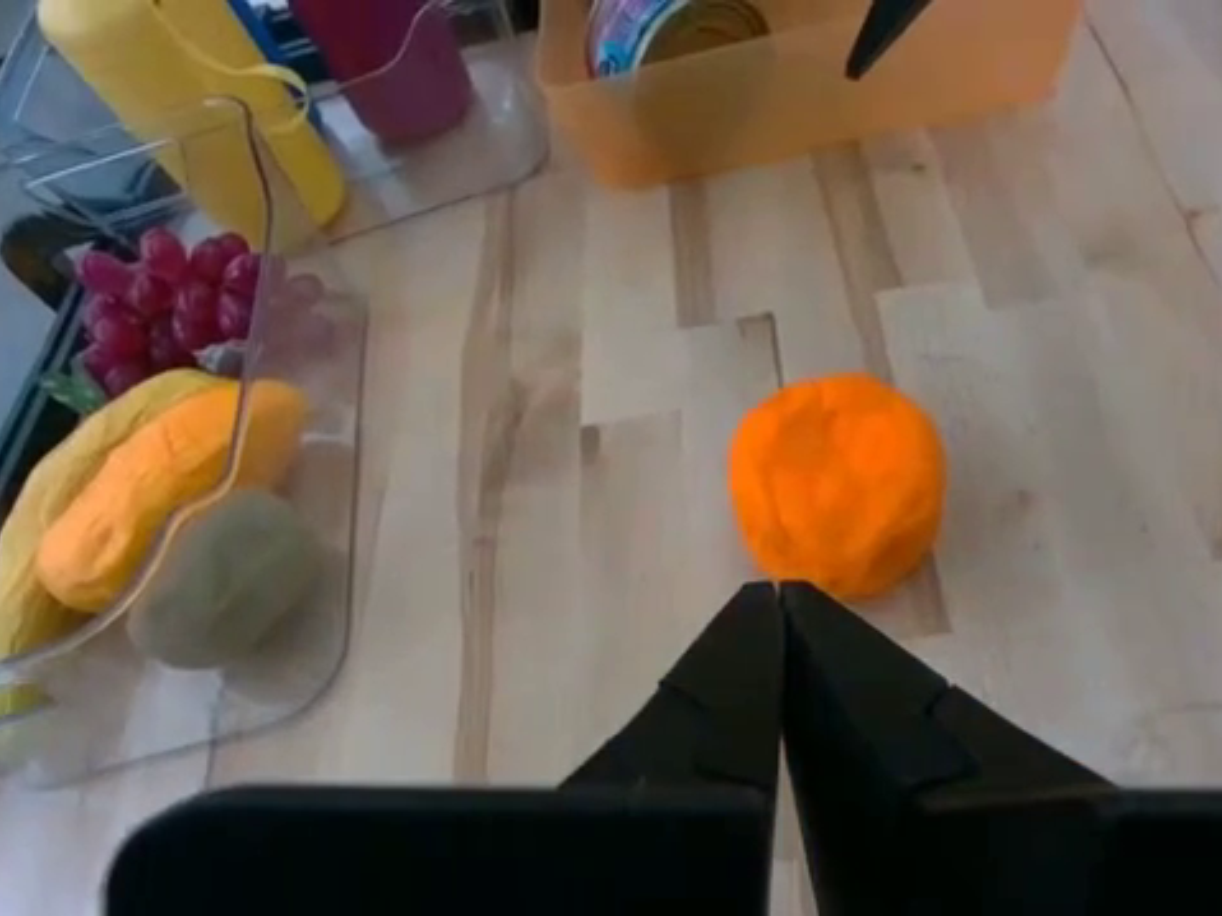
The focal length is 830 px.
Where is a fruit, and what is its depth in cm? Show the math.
Pixel: (832, 480)
Endpoints: (730, 487), (945, 487)
Apparent span = 945 - 730 = 215 px
True span ≈ 6.5 cm
Depth = focal length * true span / apparent span = 830 * 6.5 / 215 = 25.1 cm
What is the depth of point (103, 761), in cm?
31.1
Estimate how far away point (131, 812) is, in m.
0.30
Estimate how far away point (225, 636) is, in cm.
30.0
